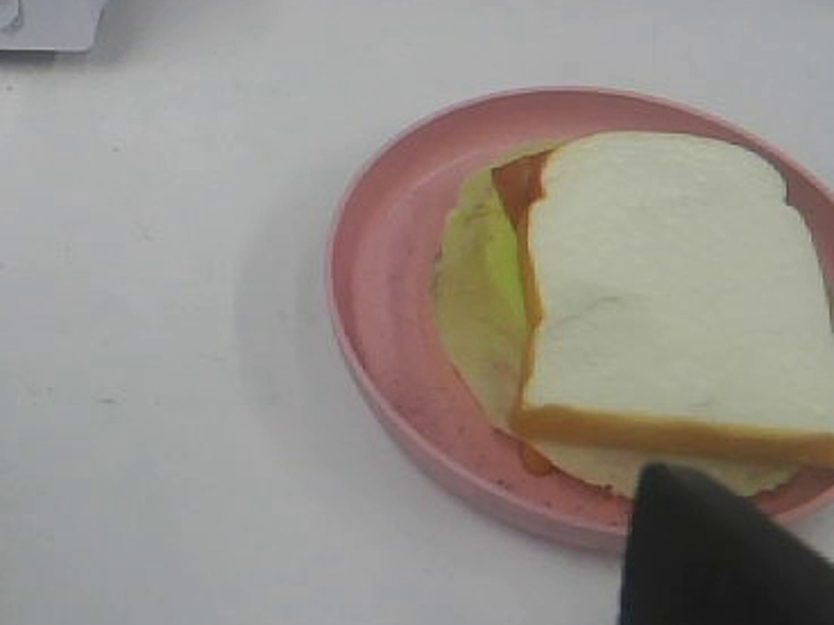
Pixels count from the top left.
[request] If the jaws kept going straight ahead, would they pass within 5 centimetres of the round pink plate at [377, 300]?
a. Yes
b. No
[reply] b.
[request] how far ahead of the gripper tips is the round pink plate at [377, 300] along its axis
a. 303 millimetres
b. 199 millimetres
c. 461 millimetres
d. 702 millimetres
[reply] a.
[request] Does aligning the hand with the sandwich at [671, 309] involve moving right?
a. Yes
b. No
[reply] a.
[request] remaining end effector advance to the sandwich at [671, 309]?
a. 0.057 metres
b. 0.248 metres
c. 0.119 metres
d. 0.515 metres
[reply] b.
